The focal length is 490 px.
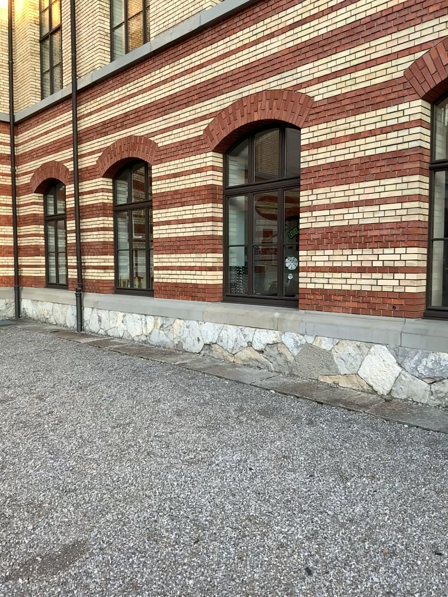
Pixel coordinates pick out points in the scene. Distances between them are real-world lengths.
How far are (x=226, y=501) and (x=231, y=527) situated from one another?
0.31m

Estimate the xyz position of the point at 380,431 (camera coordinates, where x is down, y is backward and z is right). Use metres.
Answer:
(1.26, -4.47, 1.42)

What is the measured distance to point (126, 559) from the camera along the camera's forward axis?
2604 millimetres

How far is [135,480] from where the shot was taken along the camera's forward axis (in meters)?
3.53

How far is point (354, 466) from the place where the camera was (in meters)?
3.73

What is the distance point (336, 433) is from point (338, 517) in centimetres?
146

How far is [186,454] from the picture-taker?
3.98 meters

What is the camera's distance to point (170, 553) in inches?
105

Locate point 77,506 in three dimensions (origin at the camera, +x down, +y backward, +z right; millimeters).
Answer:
(1370, -3164, -934)

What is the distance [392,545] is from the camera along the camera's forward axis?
8.94 ft

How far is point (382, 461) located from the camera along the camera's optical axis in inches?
150

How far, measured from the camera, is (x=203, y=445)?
4172 millimetres

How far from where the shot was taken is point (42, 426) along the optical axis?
4.51 metres

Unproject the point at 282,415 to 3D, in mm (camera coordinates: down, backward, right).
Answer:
(1232, -4945, 593)
